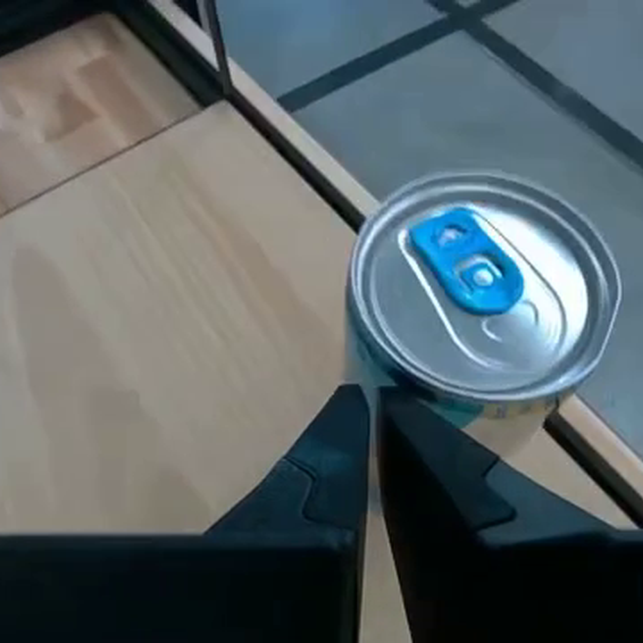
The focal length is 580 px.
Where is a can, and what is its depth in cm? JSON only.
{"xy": [483, 283], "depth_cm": 10.7}
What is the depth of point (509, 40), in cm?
171.6
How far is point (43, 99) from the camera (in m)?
0.40
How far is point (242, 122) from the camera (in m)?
0.32
